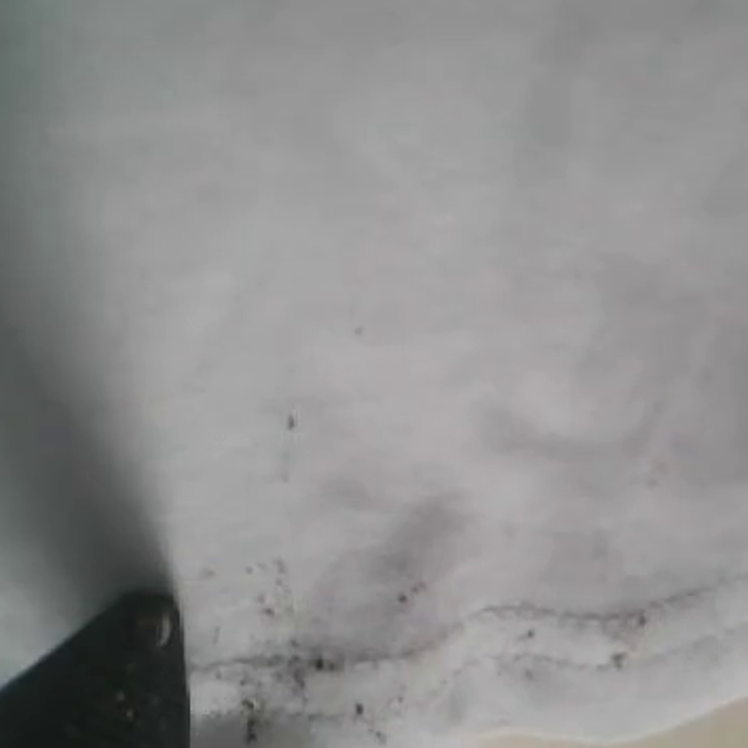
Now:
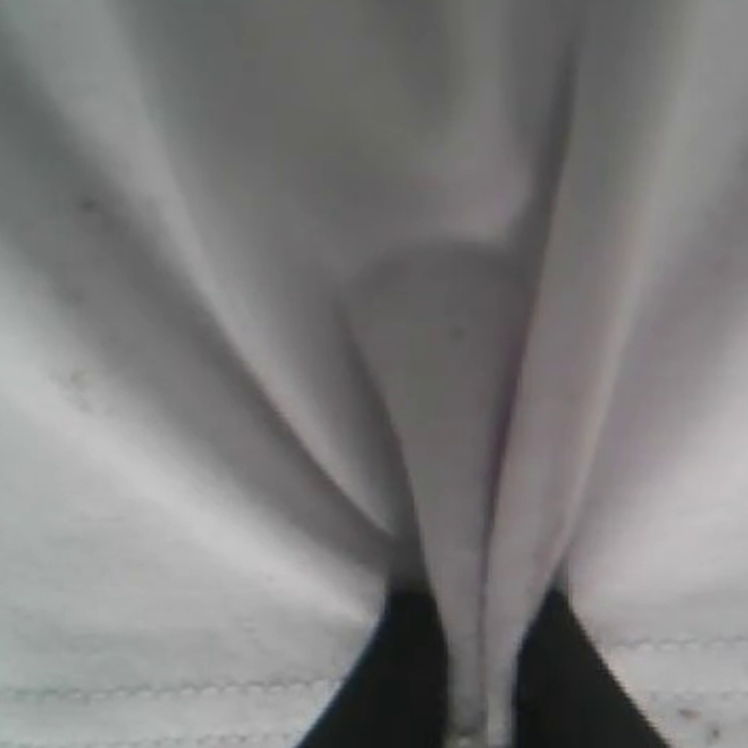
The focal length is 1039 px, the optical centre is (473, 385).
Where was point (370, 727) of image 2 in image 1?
on the gripper
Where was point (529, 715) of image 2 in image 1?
on the gripper
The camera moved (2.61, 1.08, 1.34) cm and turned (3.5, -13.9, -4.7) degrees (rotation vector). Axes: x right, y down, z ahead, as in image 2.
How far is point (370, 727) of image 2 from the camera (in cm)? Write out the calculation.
In image 1: it moves with the camera, so can't triangulate
Depth: about 8.7 cm
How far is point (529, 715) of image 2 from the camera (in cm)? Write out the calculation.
In image 1: it moves with the camera, so can't triangulate
Depth: about 8.9 cm
